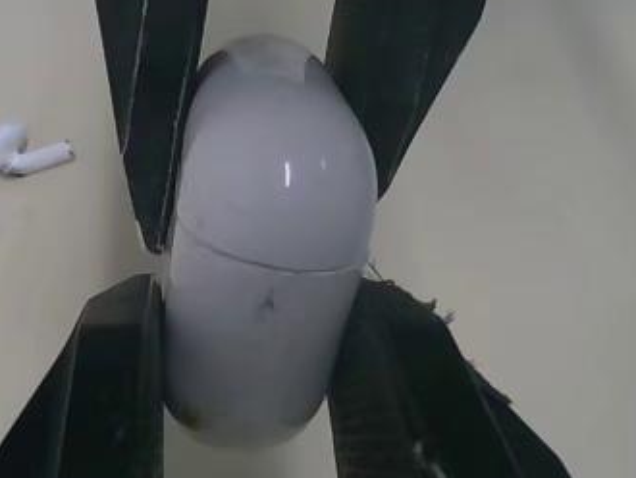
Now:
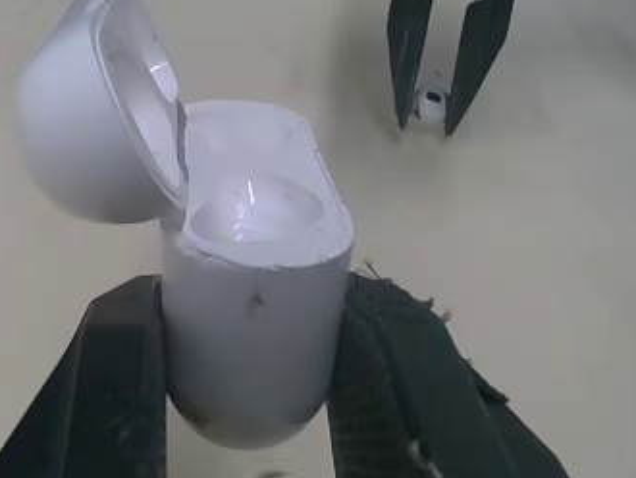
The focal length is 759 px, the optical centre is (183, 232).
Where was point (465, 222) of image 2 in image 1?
hidden
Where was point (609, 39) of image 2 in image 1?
out of view
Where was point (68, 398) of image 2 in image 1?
on the gripper
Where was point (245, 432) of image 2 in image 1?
on the gripper
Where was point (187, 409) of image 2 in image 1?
on the gripper
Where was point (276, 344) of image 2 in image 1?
on the gripper
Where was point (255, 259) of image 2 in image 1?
moved
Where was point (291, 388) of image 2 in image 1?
on the gripper
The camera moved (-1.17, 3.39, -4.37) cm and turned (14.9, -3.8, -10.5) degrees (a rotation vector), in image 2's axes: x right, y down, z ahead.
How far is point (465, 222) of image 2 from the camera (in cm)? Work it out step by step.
In image 1: hidden, so can't triangulate
Depth ≈ 27.5 cm
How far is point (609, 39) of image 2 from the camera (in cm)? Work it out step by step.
In image 1: out of view, so can't triangulate
Depth ≈ 37.5 cm
